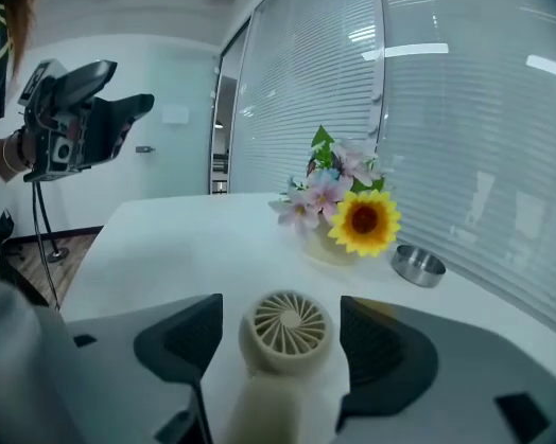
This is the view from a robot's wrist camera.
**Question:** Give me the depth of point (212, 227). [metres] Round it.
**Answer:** ~0.32 metres

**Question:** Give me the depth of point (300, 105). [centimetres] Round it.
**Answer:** ~58 centimetres

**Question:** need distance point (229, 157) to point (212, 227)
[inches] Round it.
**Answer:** ~42 inches

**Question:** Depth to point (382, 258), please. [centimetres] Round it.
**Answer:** ~28 centimetres

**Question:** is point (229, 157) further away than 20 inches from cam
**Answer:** Yes

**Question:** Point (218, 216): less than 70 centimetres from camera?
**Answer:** Yes

